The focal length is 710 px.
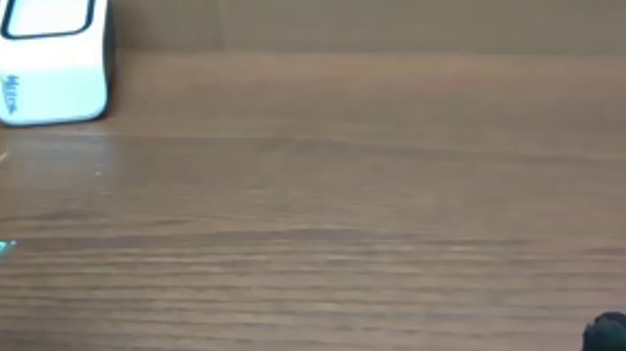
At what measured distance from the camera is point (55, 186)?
46.2 cm

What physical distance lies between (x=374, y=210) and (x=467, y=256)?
6.3 centimetres

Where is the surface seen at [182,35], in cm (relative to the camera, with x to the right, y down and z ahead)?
(-12.3, -13.0, 64.6)

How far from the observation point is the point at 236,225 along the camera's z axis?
1.387 feet

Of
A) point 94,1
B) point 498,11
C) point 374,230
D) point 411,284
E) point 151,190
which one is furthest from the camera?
point 498,11

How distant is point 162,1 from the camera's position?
62.9cm

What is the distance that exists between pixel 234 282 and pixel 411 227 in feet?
0.353

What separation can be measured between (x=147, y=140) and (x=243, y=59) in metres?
0.153

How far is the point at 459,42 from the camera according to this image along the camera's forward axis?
61.7 centimetres

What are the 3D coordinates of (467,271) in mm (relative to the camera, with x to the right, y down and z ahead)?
(80, 49, 388)

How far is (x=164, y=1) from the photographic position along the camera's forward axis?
2.063 feet

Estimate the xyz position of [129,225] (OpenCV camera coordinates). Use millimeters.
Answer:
(-111, 30, 424)

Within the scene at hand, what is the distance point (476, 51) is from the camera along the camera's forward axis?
0.620 m

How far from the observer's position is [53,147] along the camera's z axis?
0.503 metres

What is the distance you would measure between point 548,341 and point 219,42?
16.00 inches

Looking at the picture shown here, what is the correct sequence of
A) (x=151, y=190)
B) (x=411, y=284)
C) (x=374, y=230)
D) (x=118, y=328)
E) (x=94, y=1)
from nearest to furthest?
(x=118, y=328), (x=411, y=284), (x=374, y=230), (x=151, y=190), (x=94, y=1)

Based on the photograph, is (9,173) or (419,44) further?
(419,44)

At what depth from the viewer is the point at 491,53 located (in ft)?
2.033

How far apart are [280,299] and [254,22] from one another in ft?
1.083

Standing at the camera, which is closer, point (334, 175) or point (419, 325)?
point (419, 325)

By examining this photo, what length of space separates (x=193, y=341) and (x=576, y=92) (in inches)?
14.21

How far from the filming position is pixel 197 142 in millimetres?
505

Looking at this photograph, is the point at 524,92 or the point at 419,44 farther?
the point at 419,44
